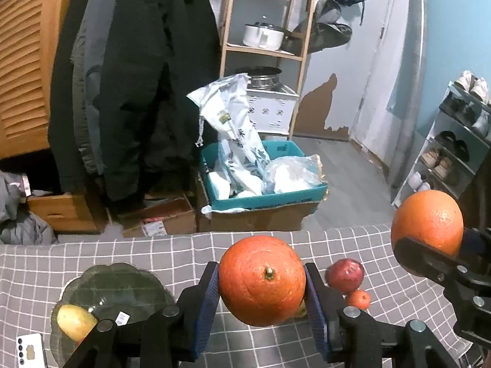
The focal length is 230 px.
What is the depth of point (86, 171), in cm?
51.6
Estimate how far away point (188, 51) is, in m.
0.474
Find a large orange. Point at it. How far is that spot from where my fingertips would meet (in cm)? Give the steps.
Where the fingertips would meet: pixel (259, 268), depth ~ 13.1 cm
Large orange: pixel (262, 279), depth ~ 9.0 cm
Forward = object depth - fingertip depth = 9.0 - 13.1 = -4.1 cm
Right of the fingertips ~ 0.1 cm
Down from the fingertips ~ -0.6 cm
Total distance = sqrt(forward**2 + right**2 + down**2) = sqrt((-4.1)**2 + 0.1**2 + (-0.6)**2) = 4.1 cm
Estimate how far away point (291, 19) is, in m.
0.763
